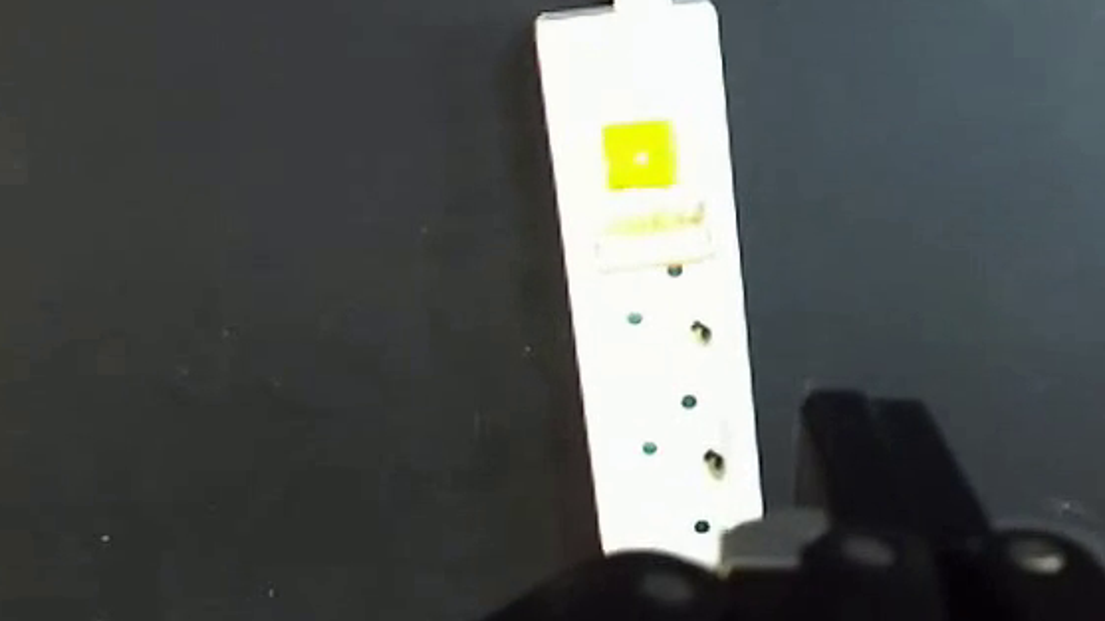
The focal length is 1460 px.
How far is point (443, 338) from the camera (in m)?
0.461
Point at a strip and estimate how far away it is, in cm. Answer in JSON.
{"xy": [649, 377], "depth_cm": 45.5}
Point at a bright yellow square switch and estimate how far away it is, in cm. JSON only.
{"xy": [639, 155], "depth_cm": 43.7}
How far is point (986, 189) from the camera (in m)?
0.454
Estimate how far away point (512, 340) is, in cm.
46.2
